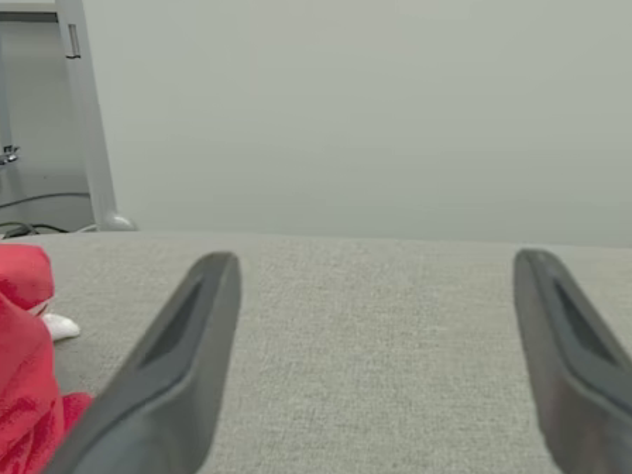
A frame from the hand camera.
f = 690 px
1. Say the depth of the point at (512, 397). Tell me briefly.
The camera sees the point at (512, 397) at a depth of 32.3 centimetres.
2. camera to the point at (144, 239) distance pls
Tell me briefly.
In camera coordinates, the point at (144, 239) has a depth of 51.3 centimetres.
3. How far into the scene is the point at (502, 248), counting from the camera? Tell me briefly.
The camera is separated from the point at (502, 248) by 48.6 centimetres.
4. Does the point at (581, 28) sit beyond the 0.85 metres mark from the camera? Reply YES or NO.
NO
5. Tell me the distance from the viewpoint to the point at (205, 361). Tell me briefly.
The camera sees the point at (205, 361) at a depth of 8.6 centimetres.
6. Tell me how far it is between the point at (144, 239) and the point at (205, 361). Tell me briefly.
The 3D distance between the point at (144, 239) and the point at (205, 361) comes to 44.1 centimetres.
